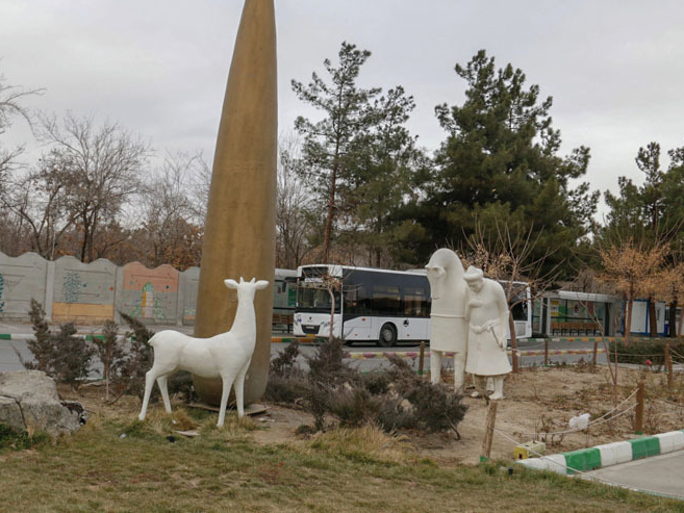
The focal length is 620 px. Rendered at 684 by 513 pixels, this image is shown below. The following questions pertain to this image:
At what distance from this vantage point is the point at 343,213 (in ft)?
98.1

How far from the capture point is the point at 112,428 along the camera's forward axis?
6.97m

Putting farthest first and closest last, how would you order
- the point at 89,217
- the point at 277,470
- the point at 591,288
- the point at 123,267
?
the point at 591,288, the point at 89,217, the point at 123,267, the point at 277,470

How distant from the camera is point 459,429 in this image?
27.4ft

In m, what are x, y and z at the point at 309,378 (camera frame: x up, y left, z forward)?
(-1.91, 0.51, 9.68)

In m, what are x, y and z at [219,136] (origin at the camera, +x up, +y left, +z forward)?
(1.70, 1.75, 8.79)

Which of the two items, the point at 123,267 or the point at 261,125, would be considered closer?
the point at 261,125

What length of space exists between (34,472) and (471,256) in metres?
19.9

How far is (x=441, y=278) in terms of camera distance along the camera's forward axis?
1066 cm

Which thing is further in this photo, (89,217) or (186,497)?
(89,217)

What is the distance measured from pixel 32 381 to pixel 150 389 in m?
1.29

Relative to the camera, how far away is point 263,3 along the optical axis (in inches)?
357

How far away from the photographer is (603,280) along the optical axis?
1206 inches

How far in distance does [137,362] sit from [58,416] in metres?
2.72

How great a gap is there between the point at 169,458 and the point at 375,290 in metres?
17.2

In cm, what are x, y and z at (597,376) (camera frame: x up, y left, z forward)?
(-290, -618, 1501)

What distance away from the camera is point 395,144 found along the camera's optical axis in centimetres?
3323

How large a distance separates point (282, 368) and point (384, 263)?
3313 centimetres

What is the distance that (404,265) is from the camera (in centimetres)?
4002

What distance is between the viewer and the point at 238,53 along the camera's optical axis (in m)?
8.90

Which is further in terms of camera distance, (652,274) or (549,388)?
(652,274)

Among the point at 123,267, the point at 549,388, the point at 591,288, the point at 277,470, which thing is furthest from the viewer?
the point at 591,288

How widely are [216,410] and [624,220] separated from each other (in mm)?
30798
